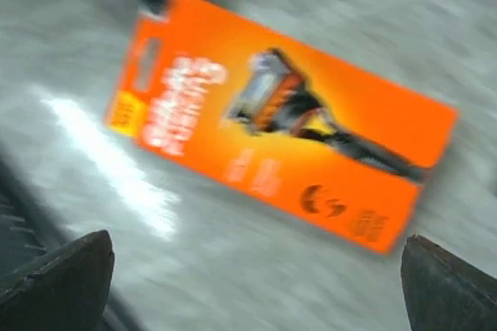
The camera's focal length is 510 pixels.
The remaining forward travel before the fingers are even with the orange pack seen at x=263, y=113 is 146 millimeters.
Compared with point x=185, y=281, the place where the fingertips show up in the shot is higher.
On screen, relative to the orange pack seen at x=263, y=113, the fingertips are lower.
